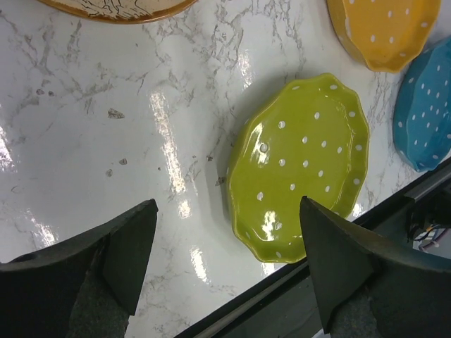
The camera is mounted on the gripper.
1. Euclidean distance to the gripper's fingertips: which is larger, that of the orange plate at (384,33) or that of the tan plate at (107,10)? Name the object.
The orange plate.
2. In terms of the image's left and right, which way does the tan plate at (107,10) go to reach the lime green plate at (303,147)?
Right.
3. In the photo, compared with the lime green plate at (303,147), is the tan plate at (107,10) down or up?
Up.
4. Which way does the lime green plate at (303,147) need to move relative to the camera to reach the tan plate at (107,10), farther or closer?
Closer.
